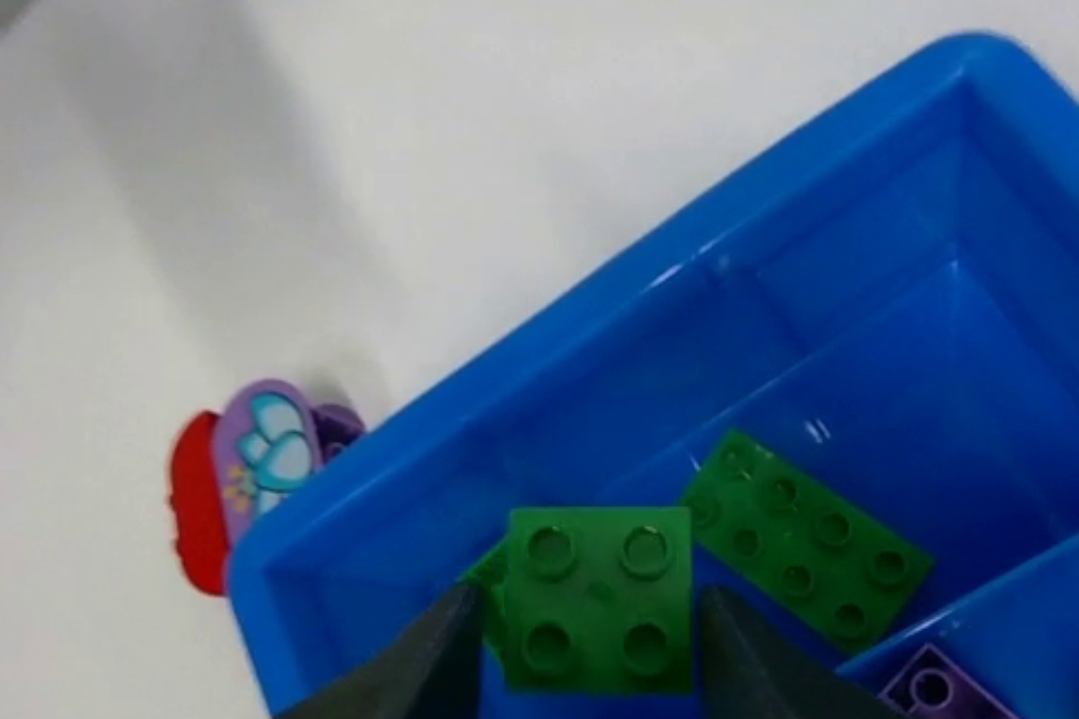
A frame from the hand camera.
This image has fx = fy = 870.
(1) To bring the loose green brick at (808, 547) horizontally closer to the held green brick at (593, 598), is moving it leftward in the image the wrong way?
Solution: No.
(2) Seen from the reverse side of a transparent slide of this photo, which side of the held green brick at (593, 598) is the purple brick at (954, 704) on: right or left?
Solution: Left.
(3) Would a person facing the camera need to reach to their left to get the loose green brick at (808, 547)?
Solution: Yes.
